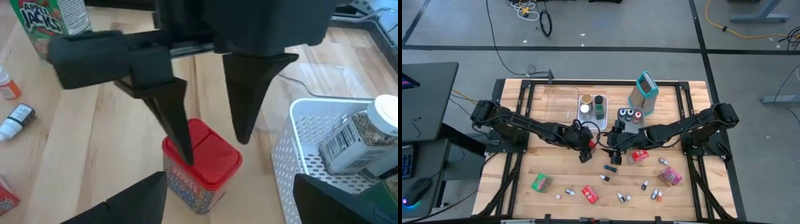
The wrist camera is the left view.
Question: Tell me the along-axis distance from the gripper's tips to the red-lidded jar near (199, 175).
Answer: 88 mm.

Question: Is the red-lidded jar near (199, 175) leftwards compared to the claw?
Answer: Yes.

